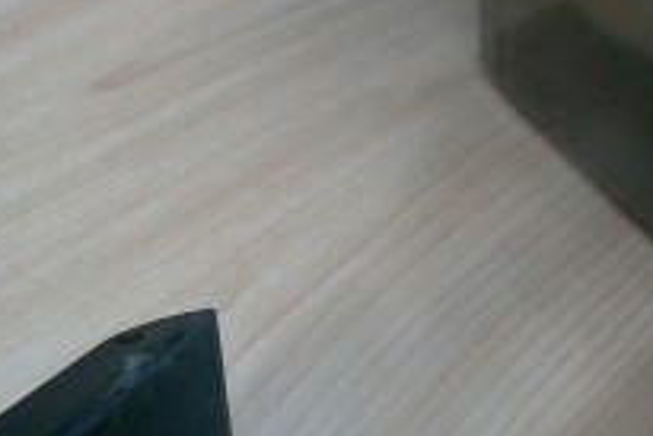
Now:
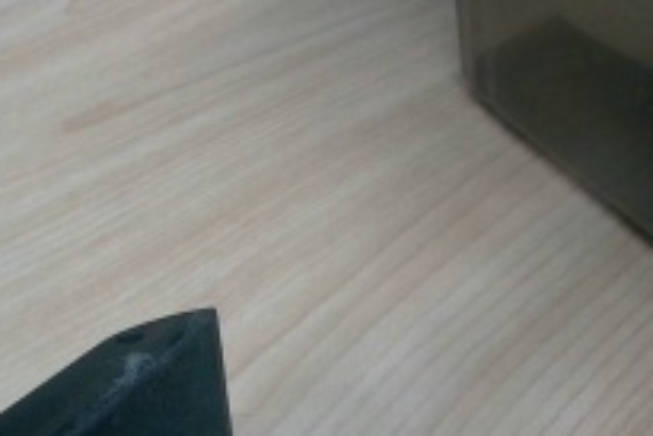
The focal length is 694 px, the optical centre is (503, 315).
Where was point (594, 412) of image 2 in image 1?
[580, 375]
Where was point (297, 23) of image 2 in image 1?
out of view
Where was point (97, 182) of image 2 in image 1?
[129, 144]
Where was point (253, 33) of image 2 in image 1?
out of view
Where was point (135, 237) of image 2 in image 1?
[167, 199]
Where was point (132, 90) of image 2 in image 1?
[156, 50]
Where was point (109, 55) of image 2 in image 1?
[133, 12]
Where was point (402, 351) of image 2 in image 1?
[412, 315]
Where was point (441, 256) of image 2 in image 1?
[448, 226]
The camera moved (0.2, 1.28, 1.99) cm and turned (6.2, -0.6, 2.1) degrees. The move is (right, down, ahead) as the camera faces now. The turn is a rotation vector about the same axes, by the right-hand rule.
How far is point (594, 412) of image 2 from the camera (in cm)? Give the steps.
Match in image 1: (580, 375)
Lens distortion: small
Without the rotation = (580, 375) rotated by (-6.2, 0.6, -2.1) degrees = (592, 449)
Disparity in y = 449 - 412 = 37 px
Pixels from centre = 449 - 315 = 134 px
Depth = (focal length * move down - pixels from centre * move ahead) / disparity = (694 * 1.28 - 134 * 1.99) / 37 = (888.32 - 266.66) / 37 = 621.66 / 37 = 16.8 cm
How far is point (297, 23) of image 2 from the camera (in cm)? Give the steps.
Match in image 1: out of view, so can't triangulate
Depth by eye: about 24.6 cm
